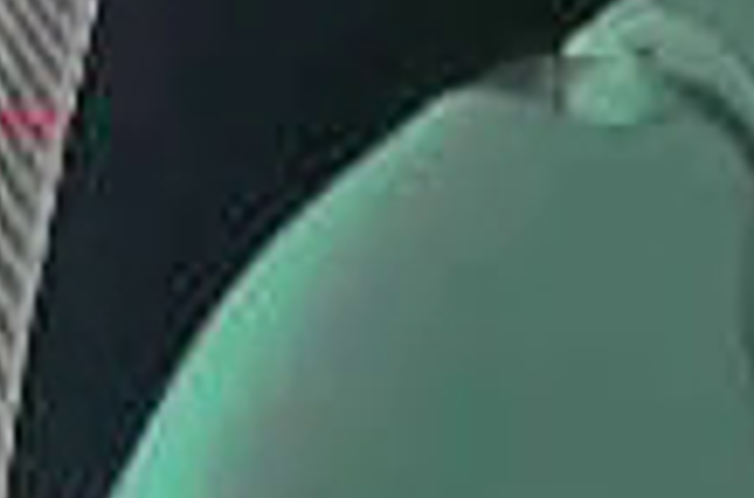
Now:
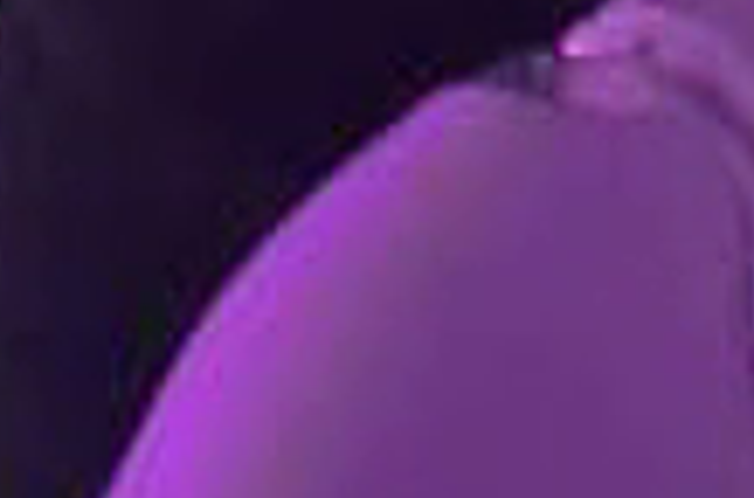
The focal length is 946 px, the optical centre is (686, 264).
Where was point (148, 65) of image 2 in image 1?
[239, 156]
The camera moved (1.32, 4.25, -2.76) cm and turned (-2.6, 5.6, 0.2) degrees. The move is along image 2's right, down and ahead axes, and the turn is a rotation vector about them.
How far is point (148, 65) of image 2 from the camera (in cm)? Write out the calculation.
Match in image 1: (239, 156)
Lens distortion: too large to triangulate
Estimated depth: about 99.4 cm
